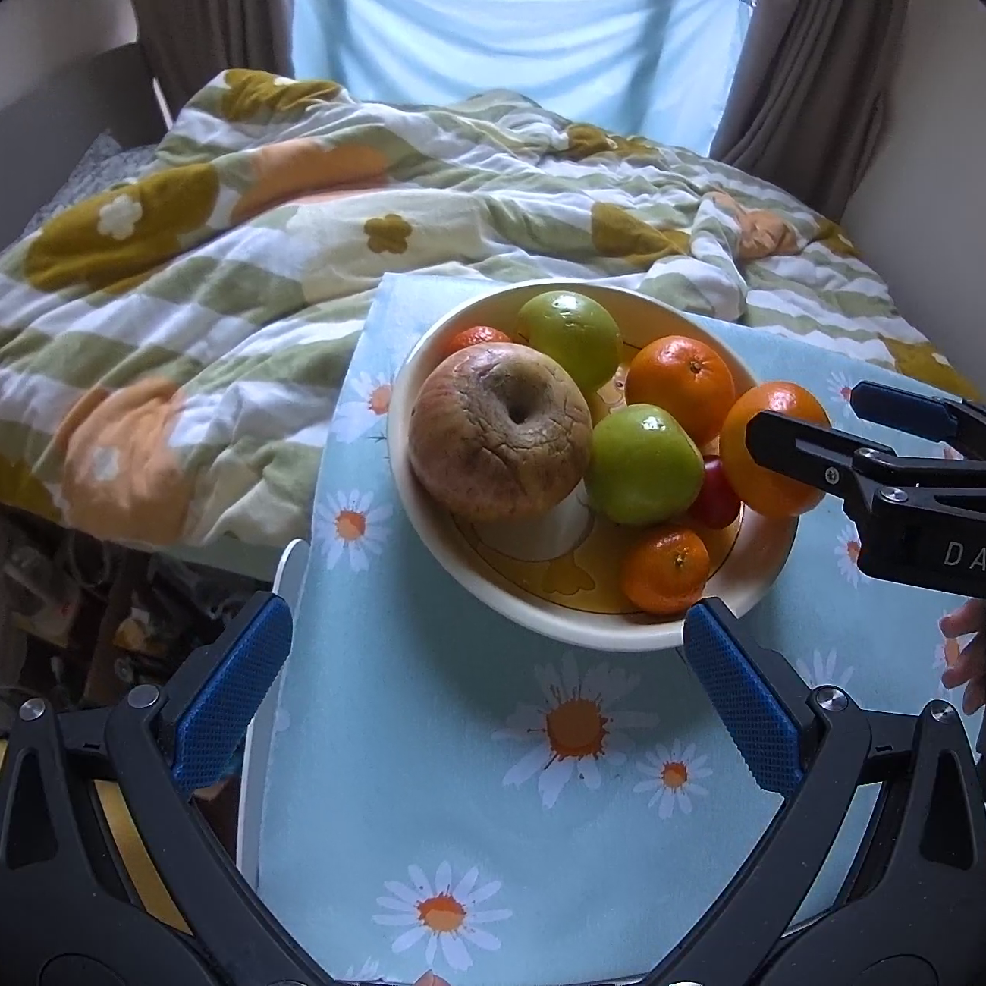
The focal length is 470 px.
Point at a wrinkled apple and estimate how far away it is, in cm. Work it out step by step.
Position in the image: (499, 422)
Endpoints: (408, 432), (591, 432)
Apparent size = 591 − 408 = 183 px
True size ≈ 6.7 cm
Distance = focal length × true size ÷ apparent size = 470 × 6.7 ÷ 183 = 17.2 cm
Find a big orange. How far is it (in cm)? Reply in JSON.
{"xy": [764, 491], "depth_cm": 16.9}
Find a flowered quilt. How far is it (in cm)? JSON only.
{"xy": [141, 375], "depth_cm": 45.8}
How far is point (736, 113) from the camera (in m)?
0.935
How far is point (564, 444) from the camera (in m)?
0.164
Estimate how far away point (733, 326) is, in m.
0.308
